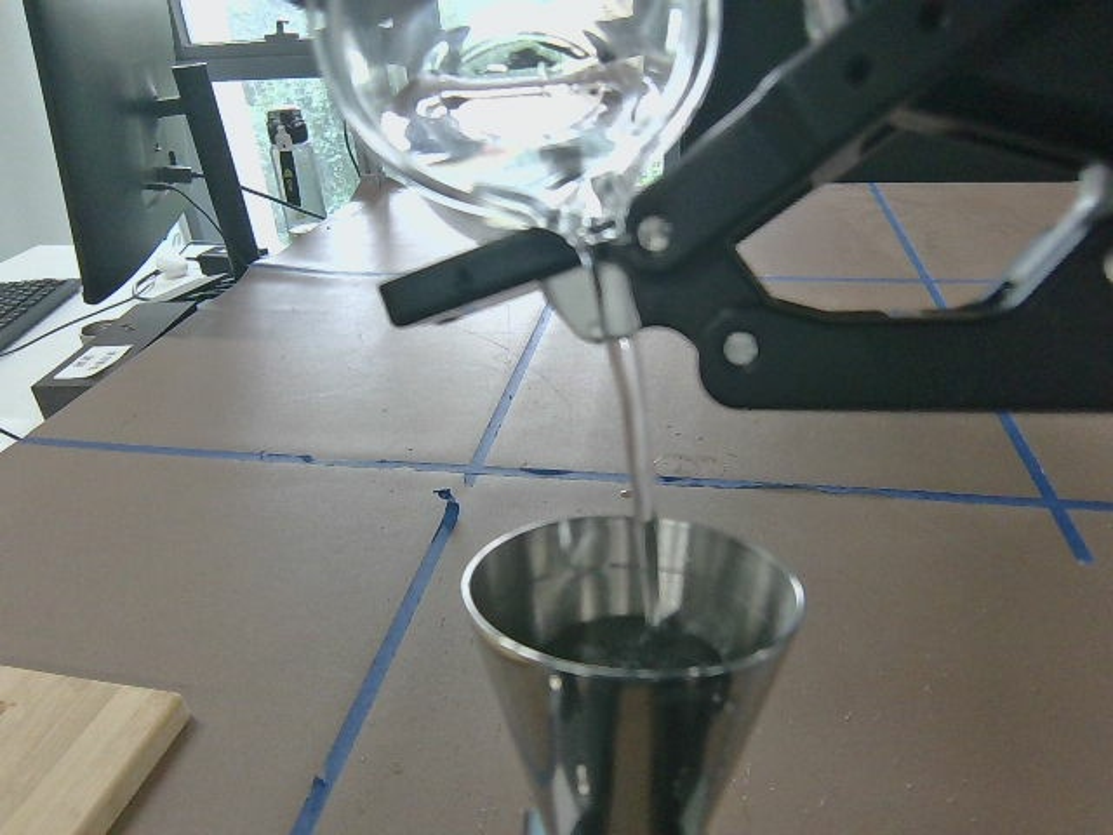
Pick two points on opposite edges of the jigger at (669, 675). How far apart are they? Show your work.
Physical size: about 6.9 cm
Edge pixels: (491, 675), (774, 675)
Size in pixels = 774 - 491 = 283 px
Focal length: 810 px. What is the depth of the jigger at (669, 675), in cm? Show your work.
Distance = focal length * physical size / size in pixels = 810 * 6.9 / 283 = 19.7 cm
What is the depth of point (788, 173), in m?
0.119
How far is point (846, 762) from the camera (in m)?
0.378
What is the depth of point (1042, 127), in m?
0.114
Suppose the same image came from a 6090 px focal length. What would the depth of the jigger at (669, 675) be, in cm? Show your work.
Distance = focal length * physical size / size in pixels = 6090 * 6.9 / 283 = 148.5 cm
